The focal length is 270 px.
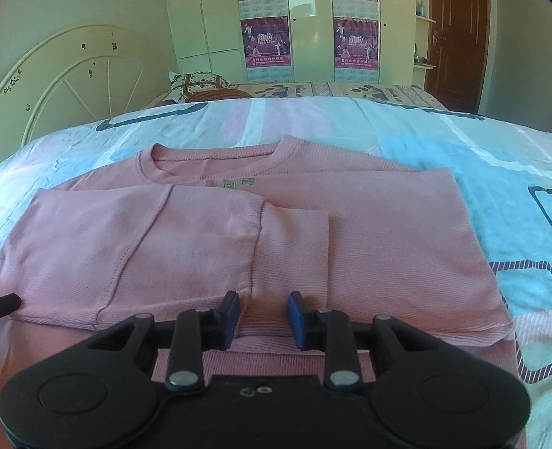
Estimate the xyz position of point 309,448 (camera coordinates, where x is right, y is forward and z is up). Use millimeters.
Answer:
(6, 36, -39)

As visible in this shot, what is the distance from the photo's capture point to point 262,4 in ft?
5.437

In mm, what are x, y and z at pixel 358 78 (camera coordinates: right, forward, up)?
(723, 2050, 1278)

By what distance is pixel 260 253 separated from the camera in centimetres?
19.1

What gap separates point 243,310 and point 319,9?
2374mm

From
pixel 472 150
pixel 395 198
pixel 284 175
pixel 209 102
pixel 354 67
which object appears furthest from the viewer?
pixel 354 67

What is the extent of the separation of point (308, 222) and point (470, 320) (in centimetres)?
14.1

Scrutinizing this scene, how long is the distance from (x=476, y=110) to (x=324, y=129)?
11.431 ft

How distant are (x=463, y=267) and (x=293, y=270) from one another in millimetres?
129

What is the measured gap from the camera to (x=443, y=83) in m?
2.334

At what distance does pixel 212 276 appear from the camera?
178 mm

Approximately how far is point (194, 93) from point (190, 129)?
111.5 cm

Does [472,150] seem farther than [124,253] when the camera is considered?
Yes

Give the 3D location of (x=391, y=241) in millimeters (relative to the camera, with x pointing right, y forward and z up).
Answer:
(86, 190, -12)

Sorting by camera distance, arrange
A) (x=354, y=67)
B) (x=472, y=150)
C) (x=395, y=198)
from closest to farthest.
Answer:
(x=395, y=198), (x=472, y=150), (x=354, y=67)

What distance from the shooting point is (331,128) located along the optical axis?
34.8cm

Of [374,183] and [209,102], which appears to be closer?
[374,183]

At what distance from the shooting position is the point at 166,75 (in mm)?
1794

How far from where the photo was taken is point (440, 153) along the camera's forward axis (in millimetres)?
293

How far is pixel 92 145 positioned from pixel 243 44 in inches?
80.08

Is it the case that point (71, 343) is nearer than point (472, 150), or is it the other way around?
point (71, 343)

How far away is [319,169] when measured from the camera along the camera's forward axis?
10.50 inches

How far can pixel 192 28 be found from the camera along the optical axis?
1.788 meters
